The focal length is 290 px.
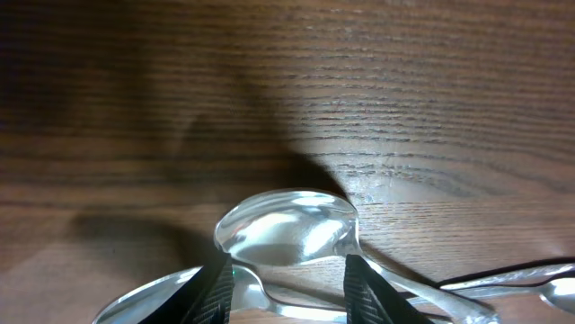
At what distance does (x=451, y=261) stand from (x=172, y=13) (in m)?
0.160

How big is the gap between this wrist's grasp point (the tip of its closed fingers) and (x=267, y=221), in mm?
23

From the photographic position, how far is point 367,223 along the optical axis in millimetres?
125

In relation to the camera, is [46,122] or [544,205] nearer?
[46,122]

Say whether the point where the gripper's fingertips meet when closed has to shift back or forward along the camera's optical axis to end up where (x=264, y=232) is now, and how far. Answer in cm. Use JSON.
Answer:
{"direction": "forward", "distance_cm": 2.2}

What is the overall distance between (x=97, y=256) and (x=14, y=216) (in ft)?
0.101

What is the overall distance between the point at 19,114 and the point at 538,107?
17.5 cm

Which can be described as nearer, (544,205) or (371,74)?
(371,74)

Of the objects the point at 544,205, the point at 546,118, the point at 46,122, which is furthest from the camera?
the point at 544,205

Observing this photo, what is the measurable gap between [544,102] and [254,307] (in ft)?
0.481

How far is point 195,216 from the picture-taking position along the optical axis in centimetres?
11.2

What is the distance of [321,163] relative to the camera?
107 mm

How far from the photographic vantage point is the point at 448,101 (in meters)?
0.102

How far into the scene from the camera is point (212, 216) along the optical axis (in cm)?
11.3

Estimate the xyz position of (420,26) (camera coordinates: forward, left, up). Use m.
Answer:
(0.088, -0.041, 0.041)

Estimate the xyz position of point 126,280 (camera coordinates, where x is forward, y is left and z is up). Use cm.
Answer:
(12.4, 6.8, -5.1)

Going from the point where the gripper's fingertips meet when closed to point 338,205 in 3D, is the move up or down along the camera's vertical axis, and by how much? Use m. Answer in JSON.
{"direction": "up", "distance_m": 0.017}

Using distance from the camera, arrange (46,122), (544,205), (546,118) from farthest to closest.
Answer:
(544,205) → (546,118) → (46,122)

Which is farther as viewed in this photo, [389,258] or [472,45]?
[389,258]

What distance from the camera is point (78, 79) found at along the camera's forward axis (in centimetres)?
8.3

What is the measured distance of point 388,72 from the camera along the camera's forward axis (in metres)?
0.094

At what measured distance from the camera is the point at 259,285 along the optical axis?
0.132m

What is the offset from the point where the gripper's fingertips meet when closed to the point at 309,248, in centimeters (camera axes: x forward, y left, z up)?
(2.9, -1.1, -0.2)

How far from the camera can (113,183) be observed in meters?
0.100

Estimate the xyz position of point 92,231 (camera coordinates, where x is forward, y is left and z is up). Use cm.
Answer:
(10.9, 7.2, -2.7)

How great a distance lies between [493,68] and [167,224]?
0.424 ft
